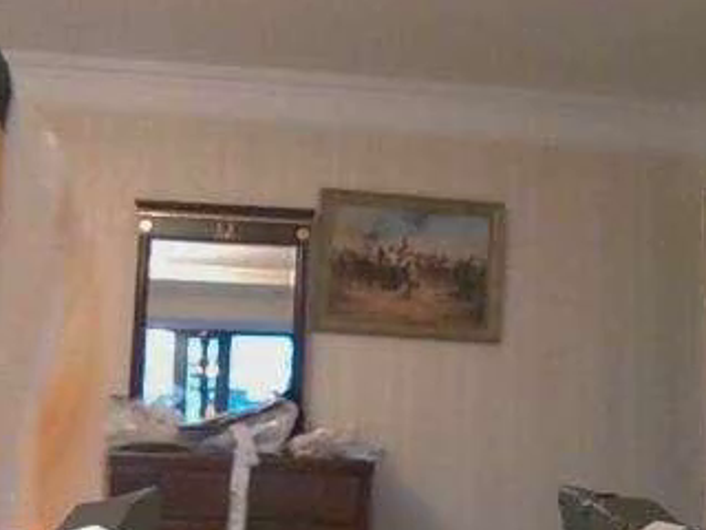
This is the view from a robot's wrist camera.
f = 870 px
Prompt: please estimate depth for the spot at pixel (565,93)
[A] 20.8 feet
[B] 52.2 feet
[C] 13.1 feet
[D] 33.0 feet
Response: [C]

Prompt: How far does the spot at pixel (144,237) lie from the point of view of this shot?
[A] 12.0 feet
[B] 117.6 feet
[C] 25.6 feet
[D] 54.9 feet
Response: [A]

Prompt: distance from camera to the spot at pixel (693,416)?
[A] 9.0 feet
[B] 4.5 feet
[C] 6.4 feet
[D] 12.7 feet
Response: [D]

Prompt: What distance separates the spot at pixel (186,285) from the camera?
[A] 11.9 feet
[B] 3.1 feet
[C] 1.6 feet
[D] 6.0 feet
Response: [A]

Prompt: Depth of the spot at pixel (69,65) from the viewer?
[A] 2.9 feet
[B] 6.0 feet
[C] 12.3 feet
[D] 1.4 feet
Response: [C]

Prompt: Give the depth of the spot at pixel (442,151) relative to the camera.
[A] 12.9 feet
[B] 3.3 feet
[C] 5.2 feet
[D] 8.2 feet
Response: [A]

